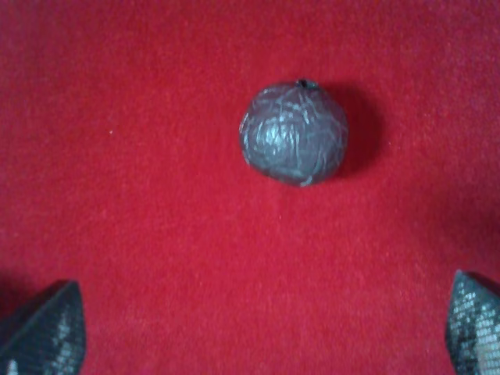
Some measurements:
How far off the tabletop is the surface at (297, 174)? 5.2 cm
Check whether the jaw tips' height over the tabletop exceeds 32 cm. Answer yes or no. No
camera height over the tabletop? 29.5 cm
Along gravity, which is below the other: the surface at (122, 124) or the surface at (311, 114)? The surface at (122, 124)
